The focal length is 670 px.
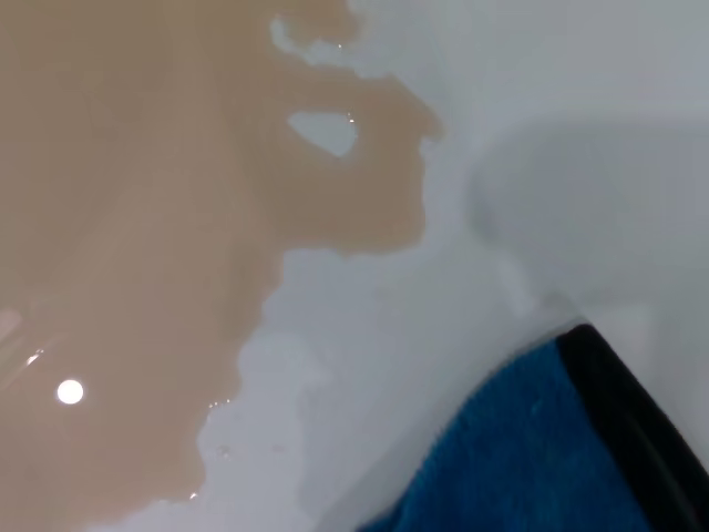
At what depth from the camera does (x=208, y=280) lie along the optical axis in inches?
6.82

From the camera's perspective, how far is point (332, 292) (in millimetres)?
176

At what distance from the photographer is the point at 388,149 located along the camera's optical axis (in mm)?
177

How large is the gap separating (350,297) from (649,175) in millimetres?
89

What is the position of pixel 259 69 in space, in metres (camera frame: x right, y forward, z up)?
(-0.026, 0.174, 0.051)

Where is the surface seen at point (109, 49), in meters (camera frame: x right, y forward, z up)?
(-0.063, 0.170, 0.055)

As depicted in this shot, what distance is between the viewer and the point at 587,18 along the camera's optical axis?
0.182 m

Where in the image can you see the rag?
(521, 466)

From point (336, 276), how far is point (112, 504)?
81 mm

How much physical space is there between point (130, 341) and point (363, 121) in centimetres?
8.3

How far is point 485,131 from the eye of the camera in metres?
0.180

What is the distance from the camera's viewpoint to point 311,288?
17.6cm

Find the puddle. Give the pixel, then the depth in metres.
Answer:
[144,244], 0.172 metres

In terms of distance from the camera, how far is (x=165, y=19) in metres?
0.171

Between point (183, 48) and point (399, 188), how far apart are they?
0.216 ft

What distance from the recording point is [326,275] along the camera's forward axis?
17.6 cm
